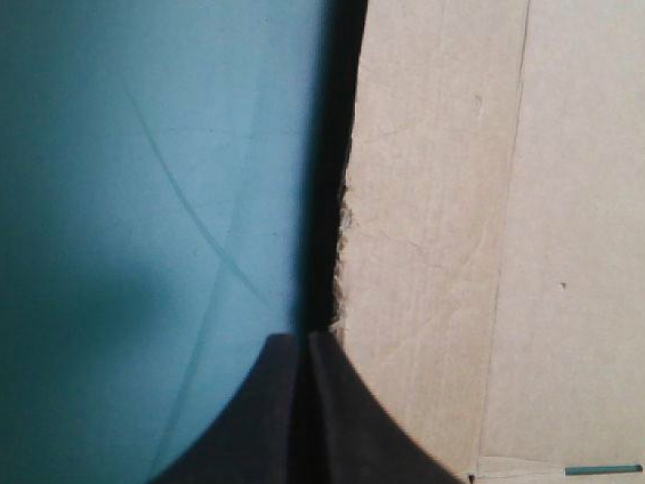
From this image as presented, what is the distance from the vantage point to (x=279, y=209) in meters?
0.214

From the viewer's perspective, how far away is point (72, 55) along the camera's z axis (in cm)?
18.2

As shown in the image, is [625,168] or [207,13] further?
[625,168]

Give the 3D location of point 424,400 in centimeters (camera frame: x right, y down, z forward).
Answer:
(4.3, 6.7, 24.3)

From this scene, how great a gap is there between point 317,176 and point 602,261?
6.28 inches

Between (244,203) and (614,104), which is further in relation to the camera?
(614,104)

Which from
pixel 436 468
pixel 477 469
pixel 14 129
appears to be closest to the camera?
pixel 436 468

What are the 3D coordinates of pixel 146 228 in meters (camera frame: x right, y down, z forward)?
(-0.061, -0.005, 0.194)

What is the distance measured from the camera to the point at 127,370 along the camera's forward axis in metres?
0.193

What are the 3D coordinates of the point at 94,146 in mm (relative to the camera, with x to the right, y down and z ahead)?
(-76, -32, 186)

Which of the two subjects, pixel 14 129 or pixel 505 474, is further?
pixel 505 474

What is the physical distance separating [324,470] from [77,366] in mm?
135

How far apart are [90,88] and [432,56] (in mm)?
138

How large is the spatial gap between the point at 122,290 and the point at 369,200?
10.0cm

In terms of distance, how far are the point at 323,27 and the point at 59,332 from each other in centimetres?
14.7

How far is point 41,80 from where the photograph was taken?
17.8 cm

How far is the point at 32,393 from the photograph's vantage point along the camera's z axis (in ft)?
0.589

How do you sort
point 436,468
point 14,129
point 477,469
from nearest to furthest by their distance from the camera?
1. point 436,468
2. point 14,129
3. point 477,469

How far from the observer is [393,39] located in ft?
0.758

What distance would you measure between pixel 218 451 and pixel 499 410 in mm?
215

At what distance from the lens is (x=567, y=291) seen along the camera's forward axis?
0.914ft

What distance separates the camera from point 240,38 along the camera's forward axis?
0.205 metres

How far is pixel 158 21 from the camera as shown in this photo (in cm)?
19.3
